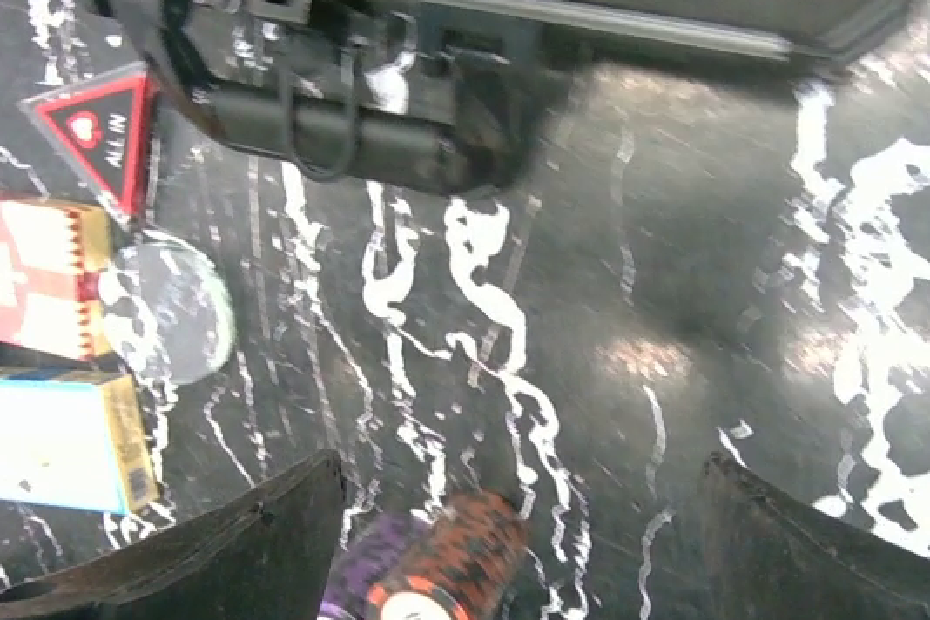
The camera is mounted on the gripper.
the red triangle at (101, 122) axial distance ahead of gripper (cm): 18
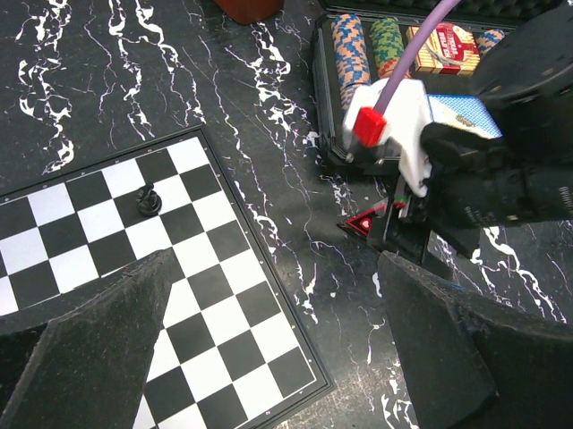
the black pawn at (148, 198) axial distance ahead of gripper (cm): 15
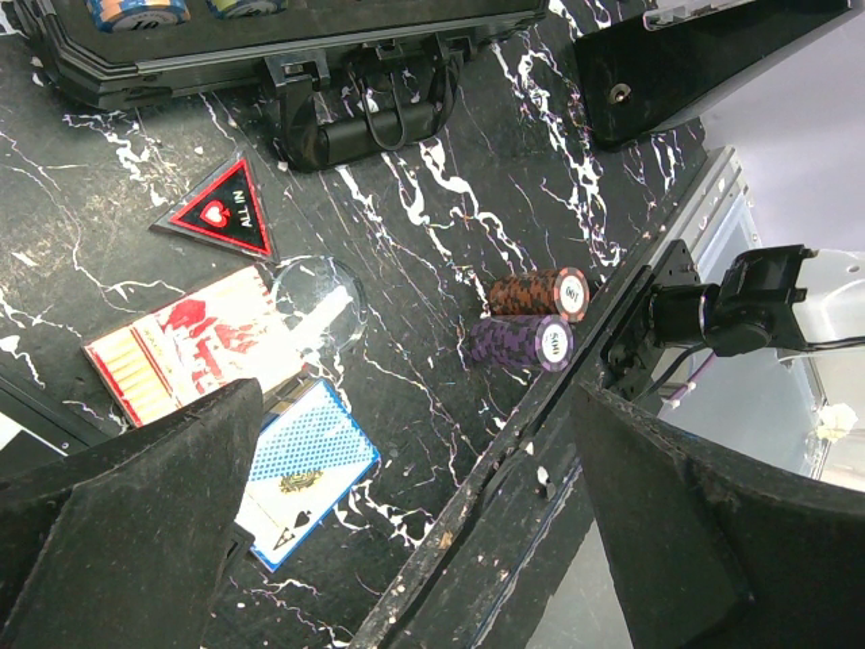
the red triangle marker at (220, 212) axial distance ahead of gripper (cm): 15
